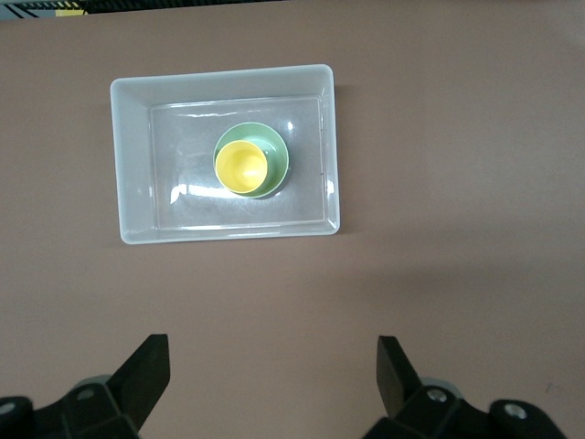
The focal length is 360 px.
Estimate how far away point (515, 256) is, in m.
0.59
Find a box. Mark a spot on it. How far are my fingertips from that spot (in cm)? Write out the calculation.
Where the fingertips would meet: at (273, 357), depth ≈ 16.4 cm
Box: at (220, 81), depth ≈ 52.1 cm
Forward = object depth − fingertip depth = 52.1 − 16.4 = 35.7 cm
Right of the fingertips ≈ -10.0 cm
Down from the fingertips ≈ -27.1 cm
Distance = √(forward² + right² + down²) = √(35.7² + (-10.0)² + (-27.1)²) = 45.9 cm
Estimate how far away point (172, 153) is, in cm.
60.3
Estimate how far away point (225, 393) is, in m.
0.62
